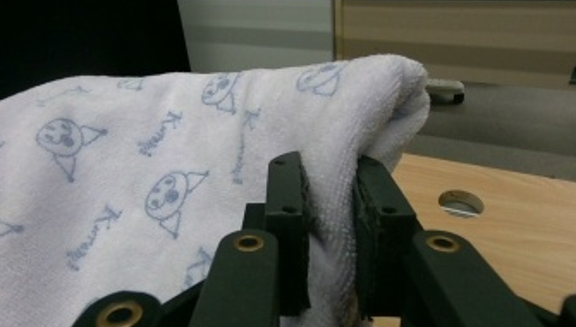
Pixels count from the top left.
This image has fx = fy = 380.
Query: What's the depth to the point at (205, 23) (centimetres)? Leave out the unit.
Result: 159
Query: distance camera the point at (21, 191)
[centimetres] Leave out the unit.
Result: 13
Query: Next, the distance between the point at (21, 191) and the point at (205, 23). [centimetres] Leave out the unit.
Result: 161
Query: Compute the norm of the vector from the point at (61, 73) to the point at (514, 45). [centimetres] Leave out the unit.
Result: 145
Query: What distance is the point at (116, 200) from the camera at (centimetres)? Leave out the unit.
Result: 13
